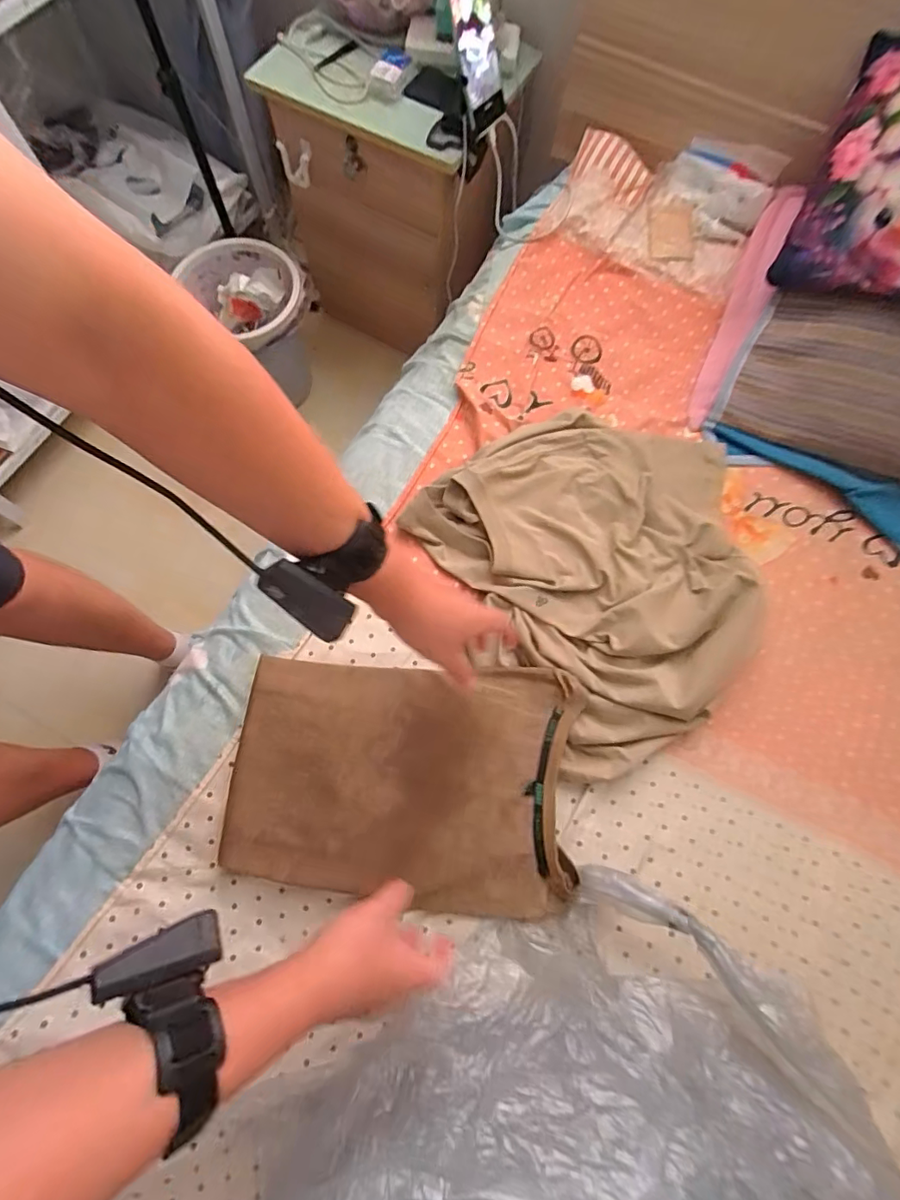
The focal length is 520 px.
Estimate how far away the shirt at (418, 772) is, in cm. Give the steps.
Edge pixels: (227, 788), (556, 788)
Physical size ~ 35.9 cm
Size in pixels = 556 - 227 = 329 px
Distance from the camera = focal length * physical size / size in pixels = 520 * 35.9 / 329 = 56.7 cm
